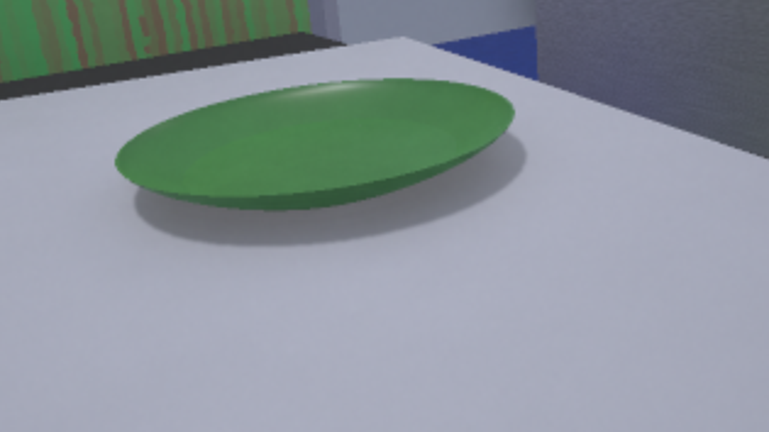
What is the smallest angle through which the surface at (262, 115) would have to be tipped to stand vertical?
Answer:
61 deg.
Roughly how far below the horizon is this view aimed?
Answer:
23 deg.
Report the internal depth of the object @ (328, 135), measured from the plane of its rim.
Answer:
1.7 centimetres.
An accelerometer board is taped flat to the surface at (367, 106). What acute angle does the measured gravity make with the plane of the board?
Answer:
64 deg.
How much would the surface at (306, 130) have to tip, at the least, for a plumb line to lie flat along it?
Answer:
88 deg.
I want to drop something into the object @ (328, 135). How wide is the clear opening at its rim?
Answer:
18.8 centimetres.
